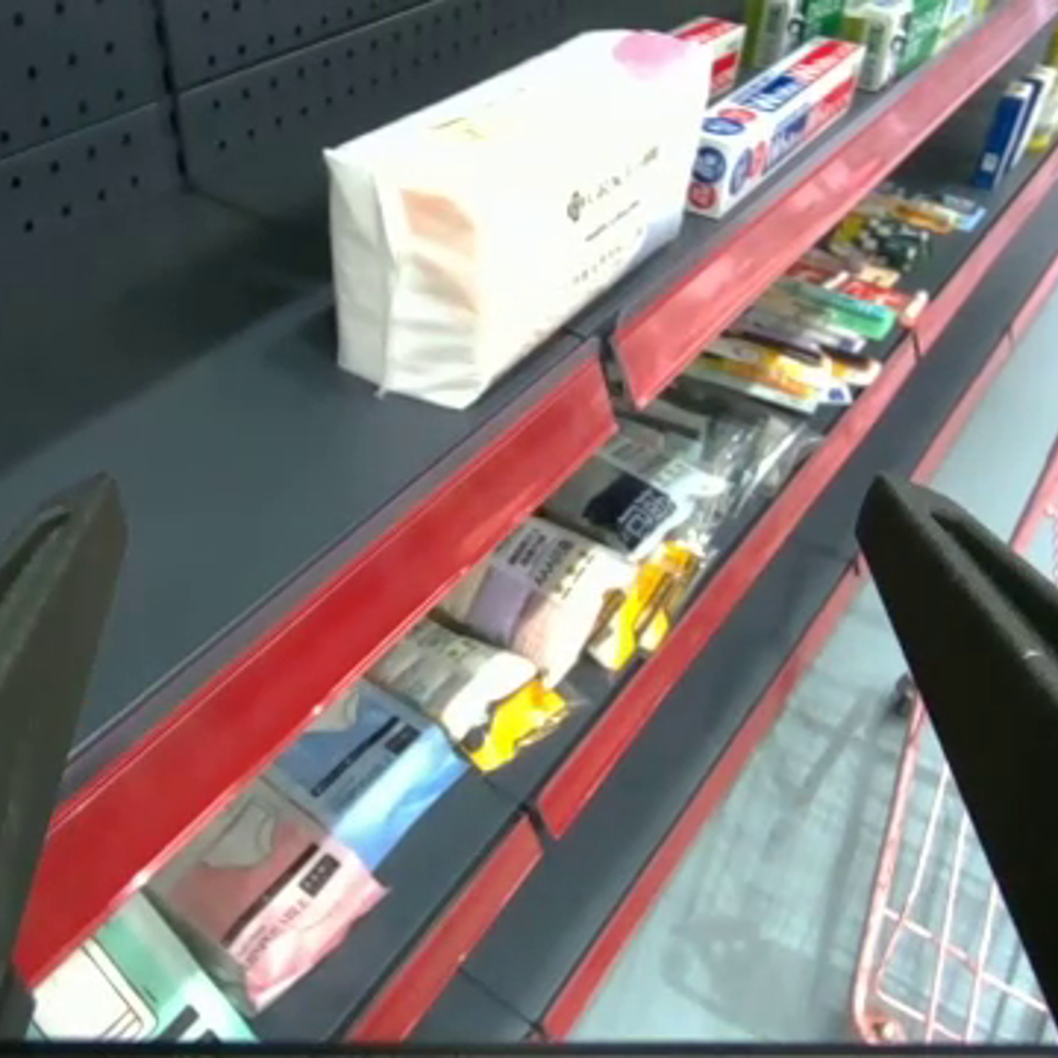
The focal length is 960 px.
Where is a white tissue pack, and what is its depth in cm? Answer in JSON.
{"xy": [506, 195], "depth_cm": 36.6}
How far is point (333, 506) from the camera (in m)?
0.371
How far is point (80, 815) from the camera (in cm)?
28.8
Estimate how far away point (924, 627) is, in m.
0.115
